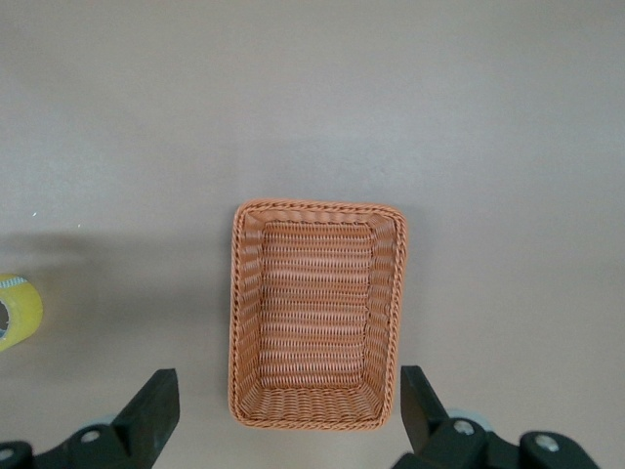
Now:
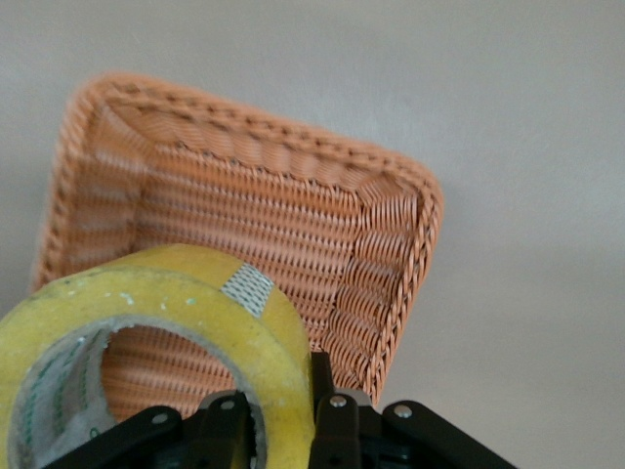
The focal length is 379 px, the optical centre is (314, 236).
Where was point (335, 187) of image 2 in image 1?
[355, 222]
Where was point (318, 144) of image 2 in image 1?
[341, 208]
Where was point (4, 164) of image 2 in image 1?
[198, 247]
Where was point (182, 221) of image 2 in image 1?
[283, 256]
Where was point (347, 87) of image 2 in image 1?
[350, 172]
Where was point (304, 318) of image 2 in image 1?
[354, 293]
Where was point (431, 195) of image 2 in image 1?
[398, 219]
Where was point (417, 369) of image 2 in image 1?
[424, 310]
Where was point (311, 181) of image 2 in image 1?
[342, 222]
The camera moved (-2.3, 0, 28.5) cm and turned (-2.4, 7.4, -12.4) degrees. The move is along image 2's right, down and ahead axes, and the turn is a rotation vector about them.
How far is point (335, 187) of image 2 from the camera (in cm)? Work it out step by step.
Same point in image 1: (355, 222)
Lens distortion: small
Without the rotation = (355, 222) rotated by (2.4, -7.4, 12.4) degrees = (310, 210)
Disparity in x = 310 - 335 = -25 px
Pixels from centre = 310 - 314 = -4 px
Depth = (focal length · move right - pixels from centre · move ahead) / disparity = (379 · (-2.3) - (-4) · 28.5) / (-25) = (-871.7 - (-114)) / (-25) = -757.7 / (-25) = 30.3 cm
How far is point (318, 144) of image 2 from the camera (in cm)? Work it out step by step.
Same point in image 1: (341, 208)
Lens distortion: small
Without the rotation = (341, 208) rotated by (2.4, -7.4, 12.4) degrees = (299, 193)
Disparity in y = 193 - 144 = 49 px
Pixels from centre = 193 - 236 = -43 px
Depth = (focal length · move down - pixels from centre · move ahead) / disparity = (379 · 0 - (-43) · 28.5) / 49 = (0 - (-1225.5)) / 49 = 1225.5 / 49 = 25.0 cm
